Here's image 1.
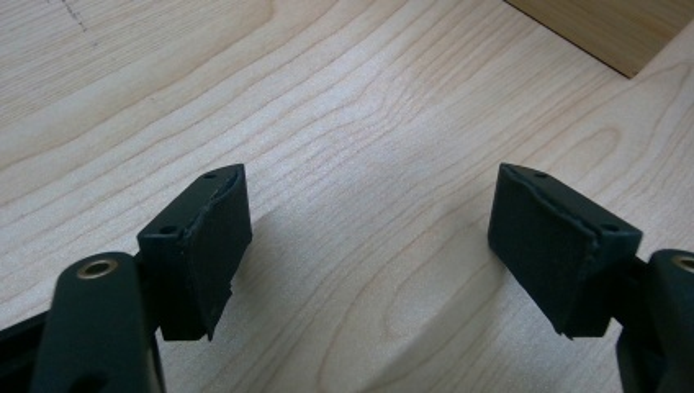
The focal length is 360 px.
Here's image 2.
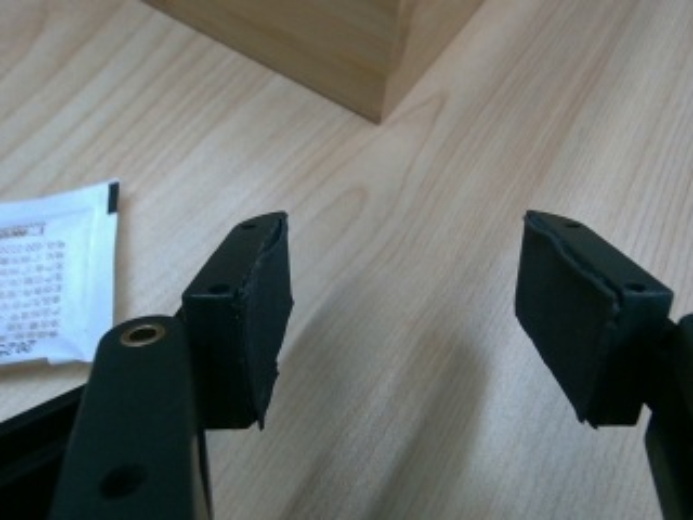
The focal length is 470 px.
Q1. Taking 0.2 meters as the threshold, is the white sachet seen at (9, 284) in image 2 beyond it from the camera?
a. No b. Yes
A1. a. No

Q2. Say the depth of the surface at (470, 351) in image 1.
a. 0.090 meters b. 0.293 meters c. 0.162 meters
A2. a. 0.090 meters

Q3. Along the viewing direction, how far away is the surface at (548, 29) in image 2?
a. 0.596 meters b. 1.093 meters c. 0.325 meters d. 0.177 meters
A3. d. 0.177 meters

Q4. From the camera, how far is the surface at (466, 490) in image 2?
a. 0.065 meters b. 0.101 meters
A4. b. 0.101 meters

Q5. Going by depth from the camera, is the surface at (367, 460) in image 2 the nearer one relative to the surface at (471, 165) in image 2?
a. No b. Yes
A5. b. Yes

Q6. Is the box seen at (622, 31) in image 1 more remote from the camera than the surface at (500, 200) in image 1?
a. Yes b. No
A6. a. Yes

